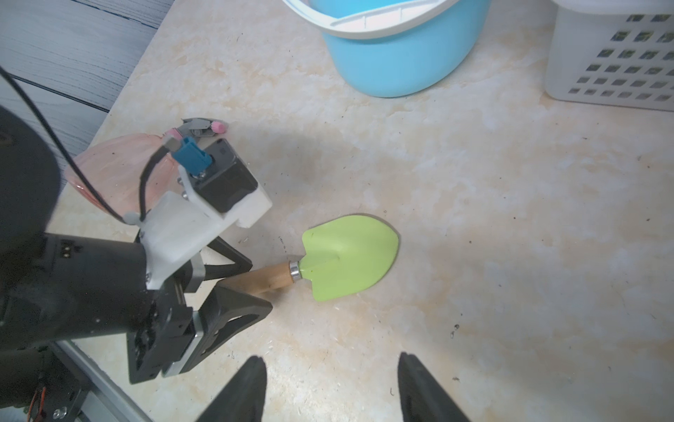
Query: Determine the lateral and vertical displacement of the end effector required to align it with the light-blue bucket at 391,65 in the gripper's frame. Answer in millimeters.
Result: Right by 53 mm; up by 113 mm
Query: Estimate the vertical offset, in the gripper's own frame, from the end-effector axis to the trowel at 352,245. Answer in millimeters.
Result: Down by 35 mm
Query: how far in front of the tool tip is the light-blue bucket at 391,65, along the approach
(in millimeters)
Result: 195 mm
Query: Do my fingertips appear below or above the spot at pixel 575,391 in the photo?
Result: Above
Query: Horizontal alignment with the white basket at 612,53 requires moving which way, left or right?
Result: Right
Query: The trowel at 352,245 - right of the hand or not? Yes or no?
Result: Yes
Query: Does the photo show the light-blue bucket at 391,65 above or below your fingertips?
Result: Above
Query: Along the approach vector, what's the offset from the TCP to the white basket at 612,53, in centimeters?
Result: 12.7 cm
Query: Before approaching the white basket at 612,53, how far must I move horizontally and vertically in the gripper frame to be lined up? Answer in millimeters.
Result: Right by 184 mm; up by 113 mm
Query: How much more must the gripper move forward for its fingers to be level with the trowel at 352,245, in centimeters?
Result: 14.0 cm
